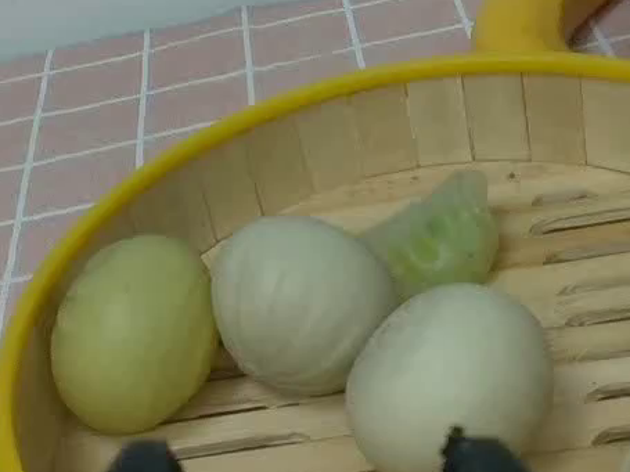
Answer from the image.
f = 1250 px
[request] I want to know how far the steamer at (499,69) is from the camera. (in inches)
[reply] around 15.5 in
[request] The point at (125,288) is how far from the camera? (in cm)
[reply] around 33.1 cm
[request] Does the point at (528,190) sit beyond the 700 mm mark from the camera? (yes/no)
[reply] no
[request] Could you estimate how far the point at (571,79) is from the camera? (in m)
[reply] around 0.383 m
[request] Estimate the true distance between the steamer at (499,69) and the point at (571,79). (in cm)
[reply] around 2.3 cm
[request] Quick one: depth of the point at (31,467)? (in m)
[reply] around 0.291 m
